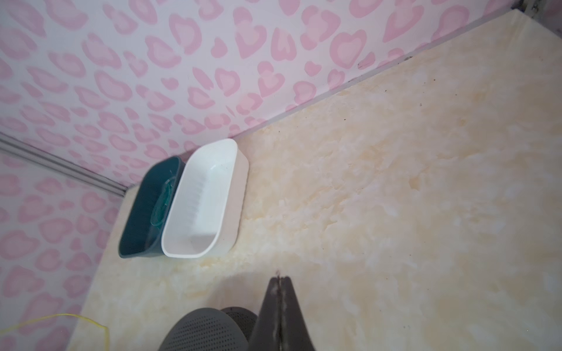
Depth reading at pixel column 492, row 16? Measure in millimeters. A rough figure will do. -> 362 millimeters
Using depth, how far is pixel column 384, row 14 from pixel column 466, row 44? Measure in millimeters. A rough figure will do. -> 150 millimeters
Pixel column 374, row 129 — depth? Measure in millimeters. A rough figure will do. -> 362 millimeters
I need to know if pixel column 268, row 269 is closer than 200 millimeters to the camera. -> no
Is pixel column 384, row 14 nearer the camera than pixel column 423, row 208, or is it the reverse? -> pixel column 423, row 208
